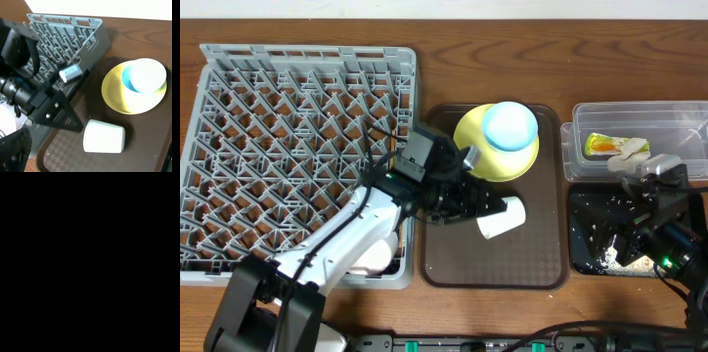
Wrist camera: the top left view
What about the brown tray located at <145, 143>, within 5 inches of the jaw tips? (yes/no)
No.

